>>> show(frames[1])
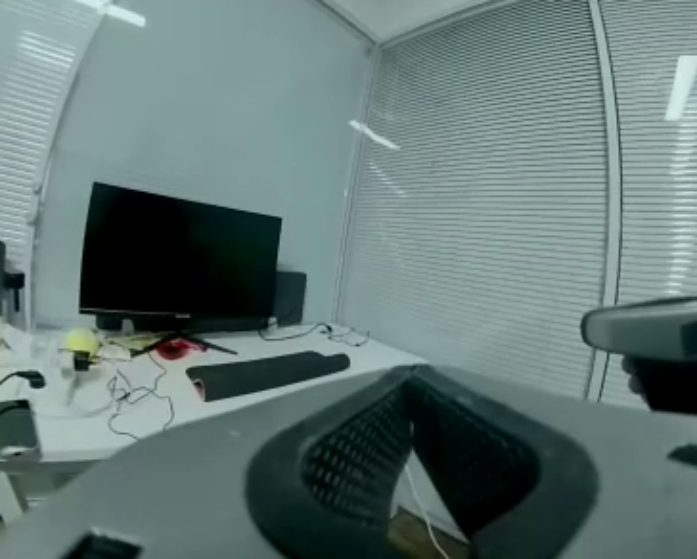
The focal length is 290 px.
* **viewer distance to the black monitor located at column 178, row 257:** 87.7 cm
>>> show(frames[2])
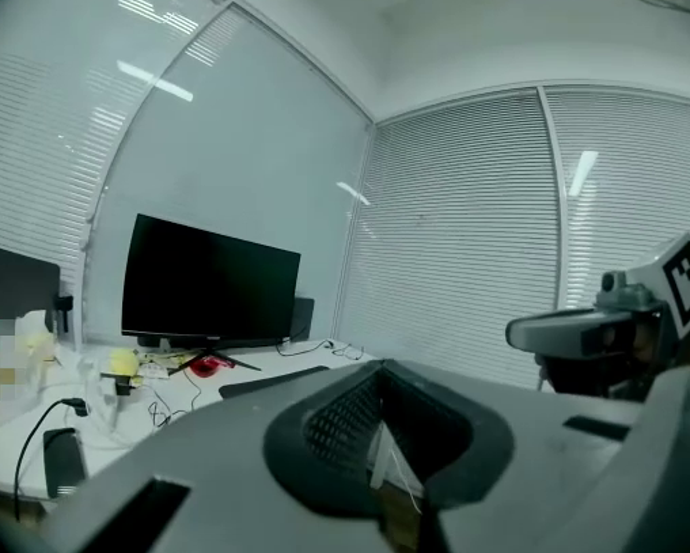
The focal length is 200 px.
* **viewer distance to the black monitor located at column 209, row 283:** 66.7 cm
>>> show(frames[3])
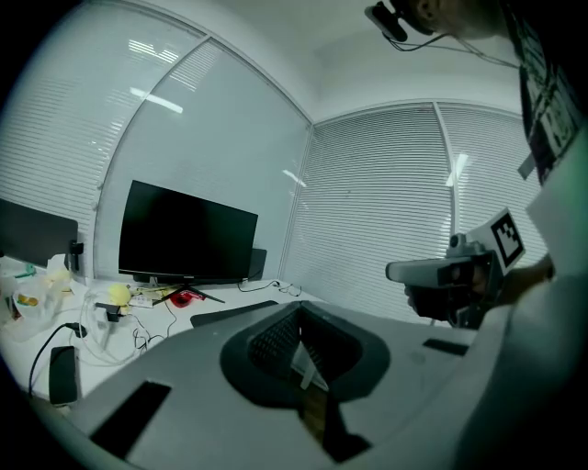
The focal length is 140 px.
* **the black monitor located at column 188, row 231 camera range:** 52.4 cm
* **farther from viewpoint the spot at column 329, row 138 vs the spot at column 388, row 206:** The spot at column 329, row 138
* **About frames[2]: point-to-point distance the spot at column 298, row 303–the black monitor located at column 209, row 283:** 50.0 cm
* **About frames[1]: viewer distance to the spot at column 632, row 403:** 62.2 cm
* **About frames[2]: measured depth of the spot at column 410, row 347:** 102.2 cm
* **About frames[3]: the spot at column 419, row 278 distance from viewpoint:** 11.5 cm
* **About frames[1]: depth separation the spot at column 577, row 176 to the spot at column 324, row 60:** 51.4 cm
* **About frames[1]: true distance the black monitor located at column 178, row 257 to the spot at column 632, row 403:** 148.2 cm
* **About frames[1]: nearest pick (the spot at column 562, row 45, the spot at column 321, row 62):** The spot at column 562, row 45
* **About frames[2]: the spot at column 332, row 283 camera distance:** 134.7 cm
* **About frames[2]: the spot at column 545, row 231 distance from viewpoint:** 64.0 cm
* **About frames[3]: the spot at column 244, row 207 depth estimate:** 92.2 cm
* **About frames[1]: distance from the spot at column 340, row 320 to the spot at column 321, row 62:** 136.6 cm
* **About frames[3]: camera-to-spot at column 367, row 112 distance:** 96.4 cm
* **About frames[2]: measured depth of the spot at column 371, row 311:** 121.5 cm
